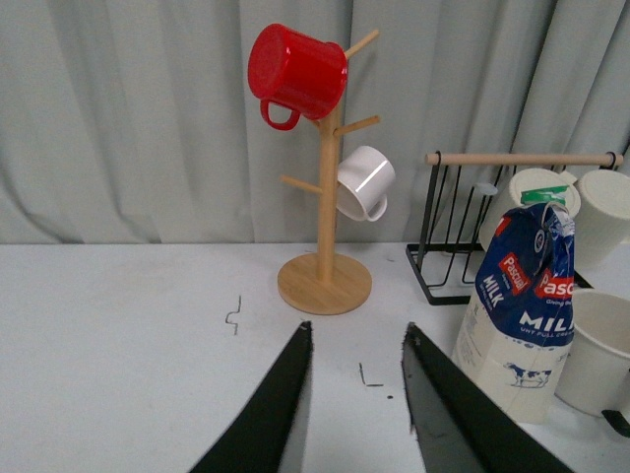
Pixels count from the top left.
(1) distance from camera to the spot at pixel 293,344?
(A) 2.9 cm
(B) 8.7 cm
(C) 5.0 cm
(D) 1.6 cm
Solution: B
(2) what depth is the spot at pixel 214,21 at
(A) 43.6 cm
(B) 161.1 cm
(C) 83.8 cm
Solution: A
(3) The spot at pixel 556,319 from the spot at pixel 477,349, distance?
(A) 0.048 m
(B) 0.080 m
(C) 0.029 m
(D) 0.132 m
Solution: B
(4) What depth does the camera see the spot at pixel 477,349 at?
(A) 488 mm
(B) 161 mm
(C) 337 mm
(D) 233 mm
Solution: C
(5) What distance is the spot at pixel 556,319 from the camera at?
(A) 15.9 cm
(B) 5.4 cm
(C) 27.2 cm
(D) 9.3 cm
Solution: C
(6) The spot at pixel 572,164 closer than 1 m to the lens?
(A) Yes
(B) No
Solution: A
